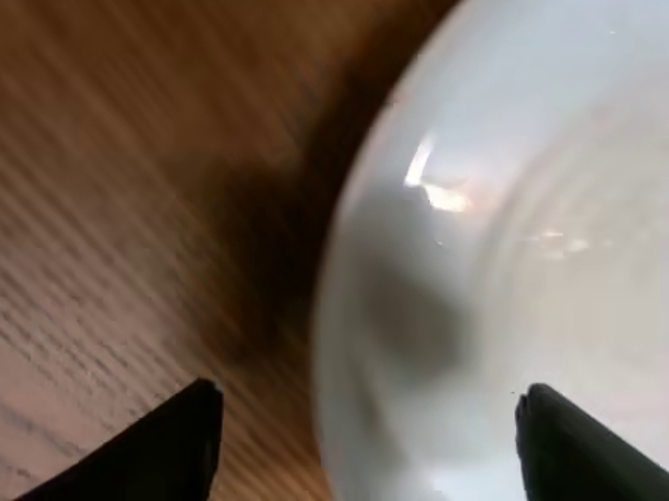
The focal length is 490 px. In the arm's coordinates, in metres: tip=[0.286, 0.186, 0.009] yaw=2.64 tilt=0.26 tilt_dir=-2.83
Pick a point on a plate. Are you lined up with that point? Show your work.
Plate: at (592, 239)
Where the gripper would land: (356, 367)
Offset right in the image: about 0.055 m
Offset up in the image: about 0.026 m
Image right, in the arm's axes = (cos(yaw), sin(yaw)) = (cos(2.64), sin(2.64)) = (-0.877, 0.481)
Image up, in the arm's axes = (-sin(yaw), cos(yaw)) = (-0.481, -0.877)
Move = offset right * image right + offset up * image up = 0.055 * (-0.877, 0.481) + 0.026 * (-0.481, -0.877) = (-0.061, 0.004) m
Goal = tip + move = (0.286, 0.186) + (-0.061, 0.004) = (0.225, 0.190) m
Distance to move = sqrt((-0.061)^2 + 0.004^2) = 0.061 m
Lined up (within 0.02 m)? 0.061 >= 0.02, so no
